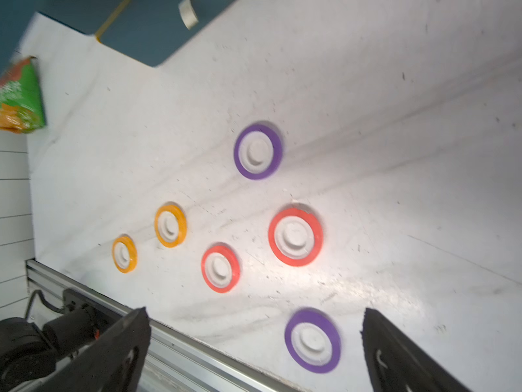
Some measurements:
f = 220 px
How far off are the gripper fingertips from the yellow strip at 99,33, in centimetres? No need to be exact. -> 31 cm
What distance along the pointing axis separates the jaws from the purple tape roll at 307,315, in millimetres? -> 87 mm
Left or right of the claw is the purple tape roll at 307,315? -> right
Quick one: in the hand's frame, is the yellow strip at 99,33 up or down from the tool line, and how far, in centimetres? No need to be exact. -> up 13 cm
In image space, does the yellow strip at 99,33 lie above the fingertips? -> yes
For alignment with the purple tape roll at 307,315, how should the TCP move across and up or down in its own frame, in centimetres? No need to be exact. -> right 5 cm, then down 11 cm
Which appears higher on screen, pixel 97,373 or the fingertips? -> the fingertips
